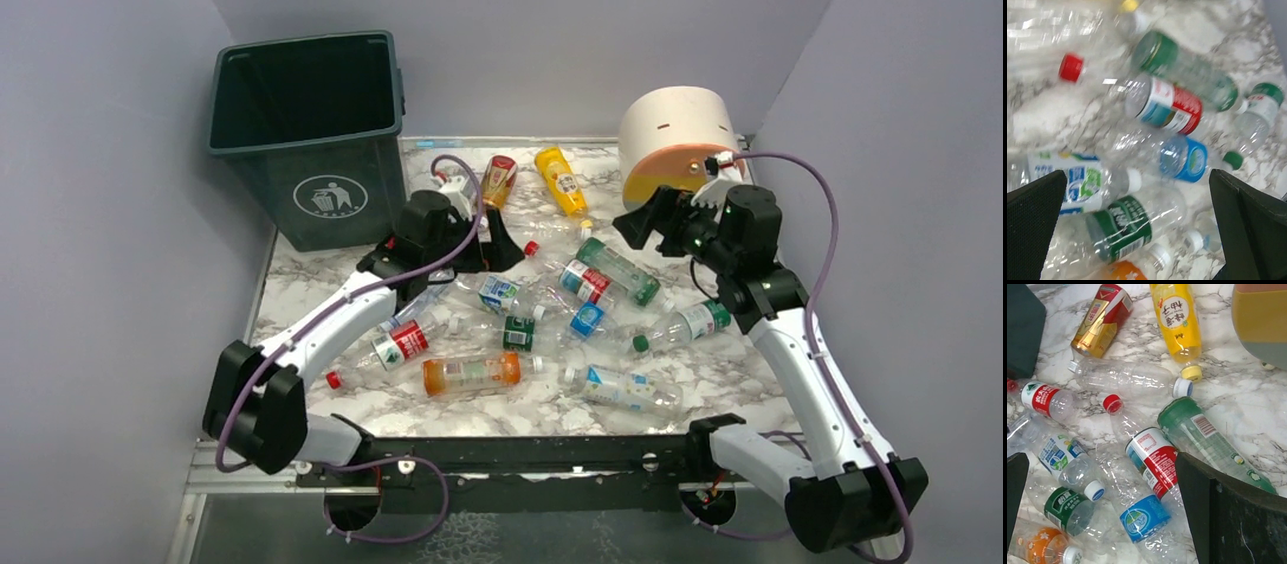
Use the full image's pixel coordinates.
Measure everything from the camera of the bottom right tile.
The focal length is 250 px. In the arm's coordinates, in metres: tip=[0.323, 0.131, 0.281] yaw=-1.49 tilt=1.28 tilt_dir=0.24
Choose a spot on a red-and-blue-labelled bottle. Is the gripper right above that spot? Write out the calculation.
Red-and-blue-labelled bottle: at (1154, 456)
Where the gripper would land: (1194, 494)
Gap right in the picture ≈ -0.035 m
Gap up in the picture ≈ 0.048 m
Picture right, in the arm's axes = (cos(yaw), sin(yaw)) = (cos(-1.49), sin(-1.49)) = (0.081, -0.997)
Picture up, in the arm's axes = (-sin(yaw), cos(yaw)) = (0.997, 0.081)
Move = gap right · picture right + gap up · picture up = -0.035 · (0.081, -0.997) + 0.048 · (0.997, 0.081) = (0.045, 0.039) m
Target = tip + move = (0.323, 0.131) + (0.045, 0.039) = (0.368, 0.170) m
Distance to move = √(0.045² + 0.039²) = 0.060 m
Lined up (within 0.02 m)? 0.060 ≥ 0.02, so no
